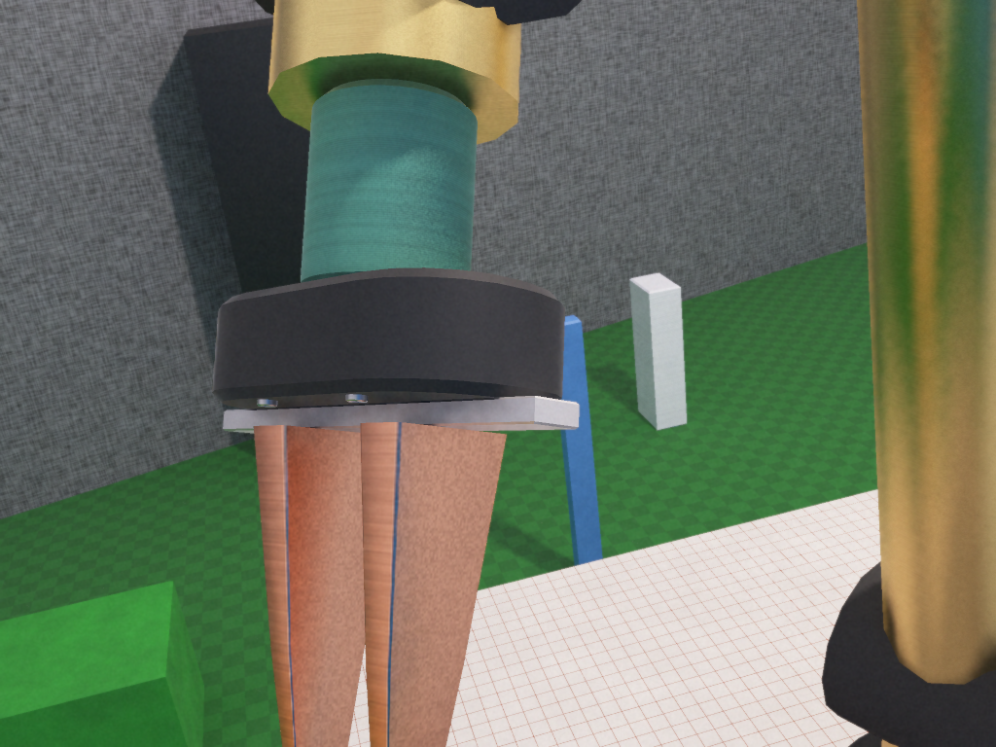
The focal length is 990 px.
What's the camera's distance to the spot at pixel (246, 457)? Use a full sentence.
The picture puts the spot at pixel (246, 457) at a depth of 8.8 feet.
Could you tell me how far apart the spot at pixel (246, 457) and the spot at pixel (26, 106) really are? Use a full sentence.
The real-world distance between the spot at pixel (246, 457) and the spot at pixel (26, 106) is approximately 3.4 feet.
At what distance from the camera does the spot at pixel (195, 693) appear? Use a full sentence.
The distance from the camera to the spot at pixel (195, 693) is 5.6 feet.
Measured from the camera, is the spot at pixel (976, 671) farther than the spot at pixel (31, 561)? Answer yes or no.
No
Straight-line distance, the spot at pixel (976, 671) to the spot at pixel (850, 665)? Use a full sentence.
A straight line from the spot at pixel (976, 671) to the spot at pixel (850, 665) would be 0.2 feet long.
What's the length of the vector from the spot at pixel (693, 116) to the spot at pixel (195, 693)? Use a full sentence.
The vector from the spot at pixel (693, 116) to the spot at pixel (195, 693) has a length of 7.7 feet.
